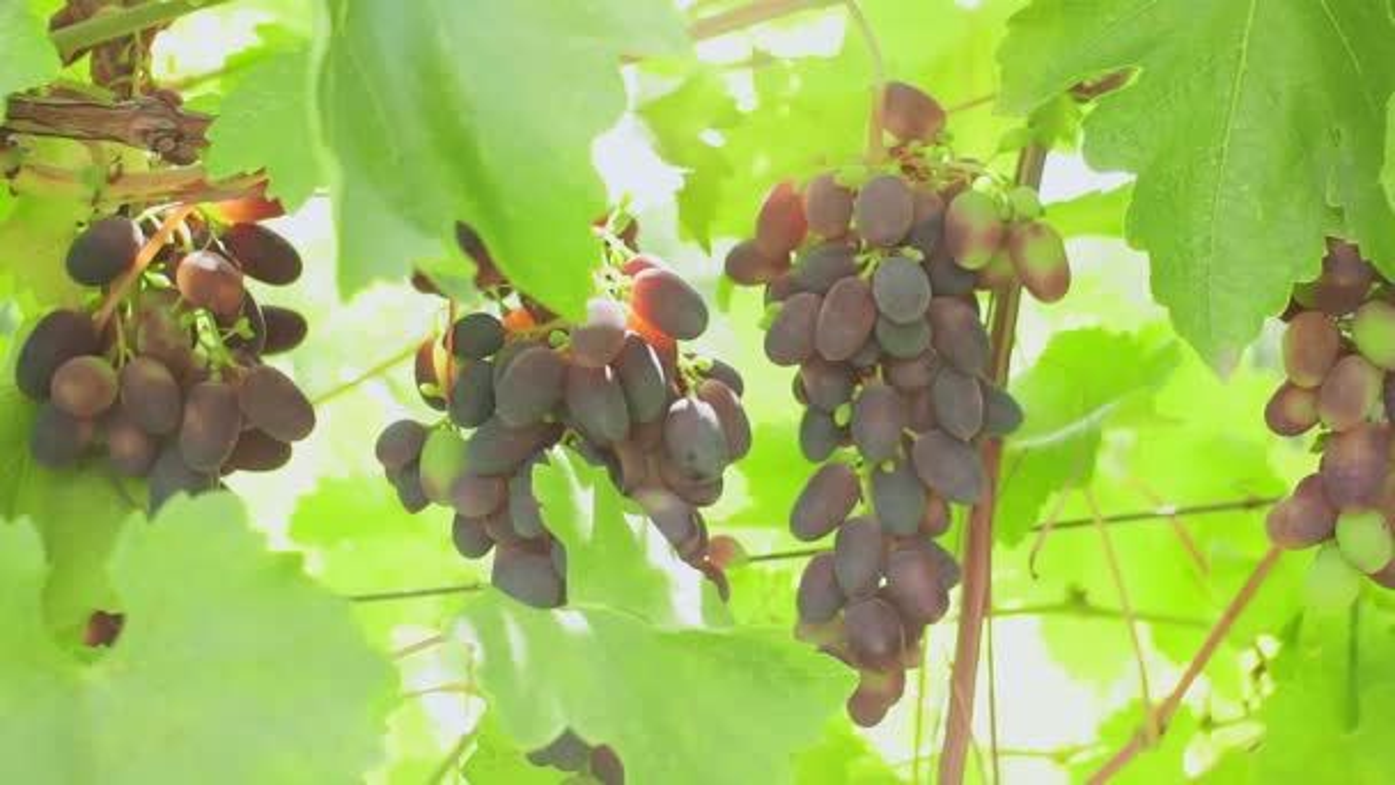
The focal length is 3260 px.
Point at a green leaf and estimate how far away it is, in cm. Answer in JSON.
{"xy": [1072, 414], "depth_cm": 138.1}
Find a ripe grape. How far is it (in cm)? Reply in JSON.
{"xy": [56, 352], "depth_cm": 115.2}
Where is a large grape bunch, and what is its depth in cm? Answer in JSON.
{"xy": [891, 372], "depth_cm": 118.6}
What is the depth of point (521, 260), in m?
1.009
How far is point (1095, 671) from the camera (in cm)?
155.3
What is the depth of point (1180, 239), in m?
1.136
